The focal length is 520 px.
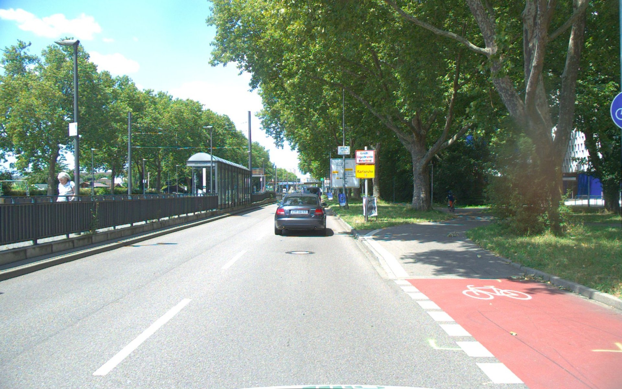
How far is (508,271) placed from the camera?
34.1 feet

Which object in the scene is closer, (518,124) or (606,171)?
(518,124)

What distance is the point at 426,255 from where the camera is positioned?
12054mm

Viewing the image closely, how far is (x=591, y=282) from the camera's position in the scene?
833 centimetres

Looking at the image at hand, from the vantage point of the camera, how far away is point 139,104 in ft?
261

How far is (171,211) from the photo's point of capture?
20.8 m

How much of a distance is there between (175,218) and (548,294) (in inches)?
622

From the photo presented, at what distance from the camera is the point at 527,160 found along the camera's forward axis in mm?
14743

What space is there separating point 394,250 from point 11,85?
56.2 m

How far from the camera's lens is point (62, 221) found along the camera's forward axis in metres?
11.7

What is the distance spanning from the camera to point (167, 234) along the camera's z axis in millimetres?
17925

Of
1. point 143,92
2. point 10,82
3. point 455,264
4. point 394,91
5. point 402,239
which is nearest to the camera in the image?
point 455,264

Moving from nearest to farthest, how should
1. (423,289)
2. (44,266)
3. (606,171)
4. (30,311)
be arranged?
(30,311), (423,289), (44,266), (606,171)

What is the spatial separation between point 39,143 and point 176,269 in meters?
54.6

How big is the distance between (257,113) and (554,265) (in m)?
61.0

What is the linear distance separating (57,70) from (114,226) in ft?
169

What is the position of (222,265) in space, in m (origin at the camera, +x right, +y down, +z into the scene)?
(-1.96, 1.47, 10.95)

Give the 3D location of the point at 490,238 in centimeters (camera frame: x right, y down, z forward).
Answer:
(468, 121, 1403)

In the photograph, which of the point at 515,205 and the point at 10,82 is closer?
the point at 515,205

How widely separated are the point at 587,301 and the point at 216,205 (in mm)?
24849

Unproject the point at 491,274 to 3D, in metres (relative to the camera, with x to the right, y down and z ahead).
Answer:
(3.43, 1.54, 10.20)

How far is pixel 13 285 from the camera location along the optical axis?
824cm
